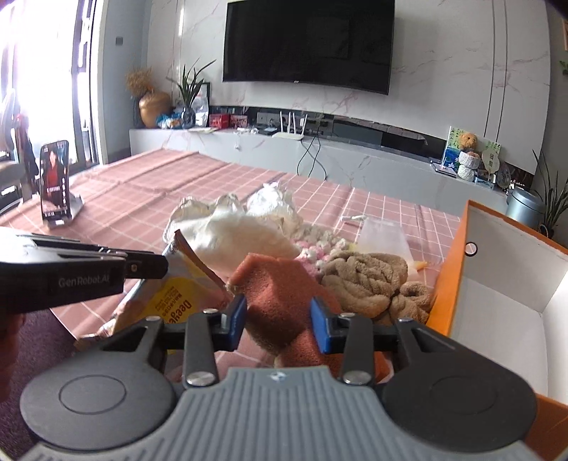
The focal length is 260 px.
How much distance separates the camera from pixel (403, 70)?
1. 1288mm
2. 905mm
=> 1
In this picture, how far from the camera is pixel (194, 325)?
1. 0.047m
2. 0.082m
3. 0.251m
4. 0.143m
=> 2
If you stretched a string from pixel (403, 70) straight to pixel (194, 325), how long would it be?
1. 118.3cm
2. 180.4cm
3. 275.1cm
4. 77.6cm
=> 2
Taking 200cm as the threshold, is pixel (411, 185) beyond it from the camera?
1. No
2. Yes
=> 1
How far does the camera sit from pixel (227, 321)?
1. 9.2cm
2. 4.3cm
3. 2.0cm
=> 1
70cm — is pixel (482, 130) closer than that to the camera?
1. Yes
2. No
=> 2
